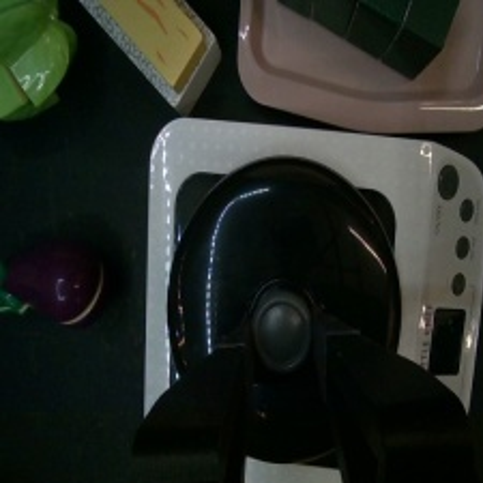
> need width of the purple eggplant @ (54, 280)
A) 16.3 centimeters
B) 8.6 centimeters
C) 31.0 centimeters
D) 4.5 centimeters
D)
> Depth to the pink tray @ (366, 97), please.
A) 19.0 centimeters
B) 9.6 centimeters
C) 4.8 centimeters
A)
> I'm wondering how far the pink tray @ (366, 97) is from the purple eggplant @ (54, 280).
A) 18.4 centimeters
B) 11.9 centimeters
A)
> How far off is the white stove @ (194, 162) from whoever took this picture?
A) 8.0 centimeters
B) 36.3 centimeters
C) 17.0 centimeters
C)
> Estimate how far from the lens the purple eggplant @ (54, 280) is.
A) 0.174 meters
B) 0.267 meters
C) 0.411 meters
A)
